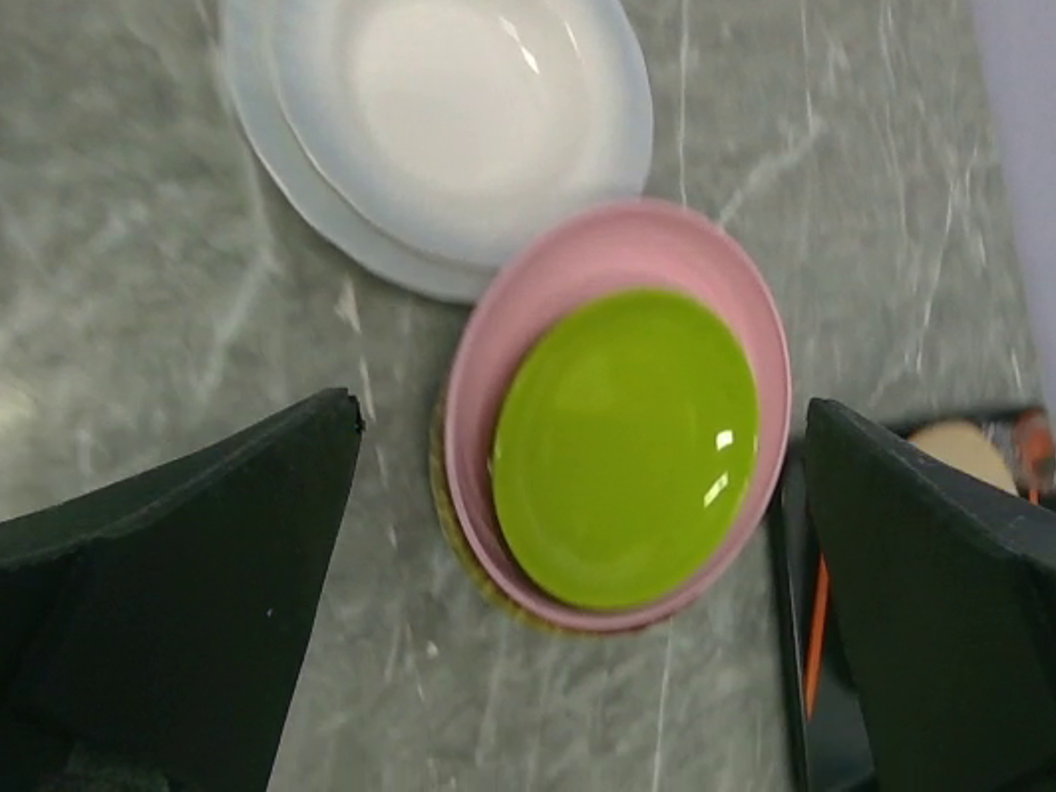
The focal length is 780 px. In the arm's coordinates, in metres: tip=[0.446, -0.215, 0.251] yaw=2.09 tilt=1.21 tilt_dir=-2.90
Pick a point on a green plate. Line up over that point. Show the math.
Green plate: at (625, 434)
Where the gripper would land: (291, 460)
Error right in the picture ≈ 0.140 m
Error up in the picture ≈ 0.015 m
Picture right, in the arm's axes = (cos(yaw), sin(yaw)) = (cos(2.09), sin(2.09)) = (-0.496, 0.868)
Picture up, in the arm's axes = (-sin(yaw), cos(yaw)) = (-0.868, -0.496)
Move = error right × picture right + error up × picture up = 0.140 × (-0.496, 0.868) + 0.015 × (-0.868, -0.496) = (-0.082, 0.114) m
New position = tip + move = (0.446, -0.215) + (-0.082, 0.114) = (0.364, -0.101) m
Distance to move = √((-0.082)² + 0.114²) = 0.140 m
Already lined up (within 0.02 m)? 0.140 ≥ 0.02, so no
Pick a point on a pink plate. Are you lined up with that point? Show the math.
Pink plate: at (643, 243)
Where the gripper would land: (291, 460)
Error right in the picture ≈ 0.136 m
Error up in the picture ≈ 0.105 m
Picture right, in the arm's axes = (cos(yaw), sin(yaw)) = (cos(2.09), sin(2.09)) = (-0.496, 0.868)
Picture up, in the arm's axes = (-sin(yaw), cos(yaw)) = (-0.868, -0.496)
Move = error right × picture right + error up × picture up = 0.136 × (-0.496, 0.868) + 0.105 × (-0.868, -0.496) = (-0.159, 0.066) m
New position = tip + move = (0.446, -0.215) + (-0.159, 0.066) = (0.287, -0.149) m
Distance to move = √((-0.159)² + 0.066²) = 0.172 m
Lined up (within 0.02 m)? 0.172 ≥ 0.02, so no
